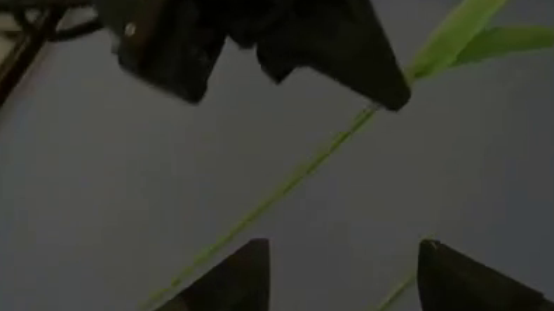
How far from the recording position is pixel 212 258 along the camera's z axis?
401mm

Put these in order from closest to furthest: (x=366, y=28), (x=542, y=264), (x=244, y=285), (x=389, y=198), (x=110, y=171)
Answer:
(x=244, y=285) → (x=366, y=28) → (x=542, y=264) → (x=389, y=198) → (x=110, y=171)

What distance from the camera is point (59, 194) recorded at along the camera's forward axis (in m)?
0.473

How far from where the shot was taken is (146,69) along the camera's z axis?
22.7 cm

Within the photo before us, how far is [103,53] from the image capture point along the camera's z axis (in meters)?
0.595

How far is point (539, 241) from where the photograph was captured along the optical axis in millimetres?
363

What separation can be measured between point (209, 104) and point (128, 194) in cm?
13.2

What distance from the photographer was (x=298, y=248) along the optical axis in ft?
1.294

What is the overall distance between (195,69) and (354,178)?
22.3 centimetres

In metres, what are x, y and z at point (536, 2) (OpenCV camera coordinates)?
(0.313, -0.185, 0.536)

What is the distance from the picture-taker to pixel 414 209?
15.72 inches

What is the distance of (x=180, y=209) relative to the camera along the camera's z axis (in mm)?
439

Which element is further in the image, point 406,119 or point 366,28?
point 406,119

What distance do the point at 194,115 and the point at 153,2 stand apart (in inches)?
11.35

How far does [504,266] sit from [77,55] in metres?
0.548

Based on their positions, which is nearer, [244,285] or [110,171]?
[244,285]

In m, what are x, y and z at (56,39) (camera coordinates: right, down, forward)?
(-0.287, -0.150, 0.624)

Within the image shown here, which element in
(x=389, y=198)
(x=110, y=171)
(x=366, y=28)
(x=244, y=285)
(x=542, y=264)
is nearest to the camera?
(x=244, y=285)

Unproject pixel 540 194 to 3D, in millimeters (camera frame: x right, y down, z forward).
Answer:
(236, 34, 388)

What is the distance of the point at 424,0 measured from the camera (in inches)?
22.26

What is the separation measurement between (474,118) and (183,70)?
323 millimetres

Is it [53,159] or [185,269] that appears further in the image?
[53,159]

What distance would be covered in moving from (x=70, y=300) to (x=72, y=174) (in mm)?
141
